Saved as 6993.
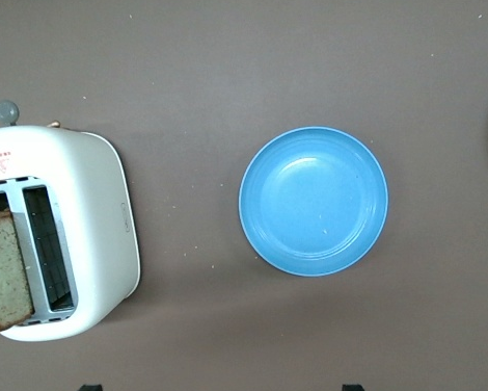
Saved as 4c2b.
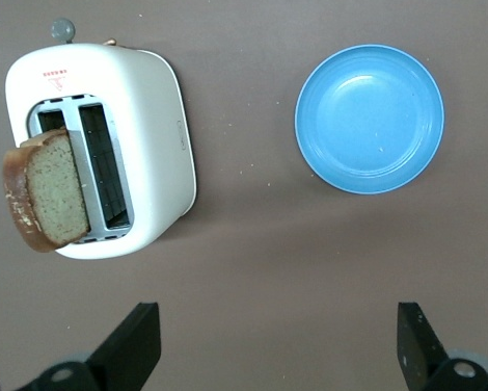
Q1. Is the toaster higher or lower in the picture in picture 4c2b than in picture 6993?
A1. higher

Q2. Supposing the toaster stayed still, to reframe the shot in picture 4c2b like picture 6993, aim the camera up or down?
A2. up

